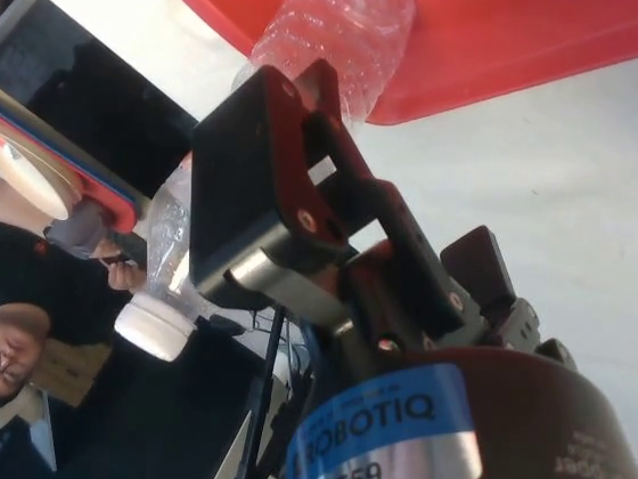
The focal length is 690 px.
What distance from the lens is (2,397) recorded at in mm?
1788

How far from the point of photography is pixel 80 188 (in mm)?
1229

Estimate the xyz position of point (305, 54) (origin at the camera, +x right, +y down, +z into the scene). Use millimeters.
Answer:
(-6, -86, 323)

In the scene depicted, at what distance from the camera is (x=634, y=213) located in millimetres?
446

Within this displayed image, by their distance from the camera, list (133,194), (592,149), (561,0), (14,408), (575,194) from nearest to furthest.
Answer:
(561,0), (592,149), (575,194), (133,194), (14,408)

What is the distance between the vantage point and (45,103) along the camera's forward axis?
1833 mm

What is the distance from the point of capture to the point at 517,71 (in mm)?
375

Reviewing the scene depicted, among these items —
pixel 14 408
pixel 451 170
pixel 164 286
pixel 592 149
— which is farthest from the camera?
pixel 14 408

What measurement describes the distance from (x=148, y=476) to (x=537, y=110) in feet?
8.819

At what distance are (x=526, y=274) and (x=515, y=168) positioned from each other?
0.157 meters

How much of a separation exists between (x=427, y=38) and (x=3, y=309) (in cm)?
169.7

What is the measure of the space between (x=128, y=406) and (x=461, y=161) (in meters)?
2.912

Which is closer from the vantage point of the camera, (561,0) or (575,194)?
(561,0)

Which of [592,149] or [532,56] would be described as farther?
[592,149]

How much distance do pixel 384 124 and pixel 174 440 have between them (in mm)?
2539

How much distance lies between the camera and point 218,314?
1.782 meters

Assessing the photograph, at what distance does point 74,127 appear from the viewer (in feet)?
6.136

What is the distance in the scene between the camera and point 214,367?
9.335ft

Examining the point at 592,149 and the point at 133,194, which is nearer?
the point at 592,149

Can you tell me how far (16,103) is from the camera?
114.9cm

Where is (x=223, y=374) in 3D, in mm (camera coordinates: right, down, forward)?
(-385, 546, 2786)

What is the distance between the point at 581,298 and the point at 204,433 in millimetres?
2300

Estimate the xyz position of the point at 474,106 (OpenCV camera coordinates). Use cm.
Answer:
(9.6, -8.2, 43.2)
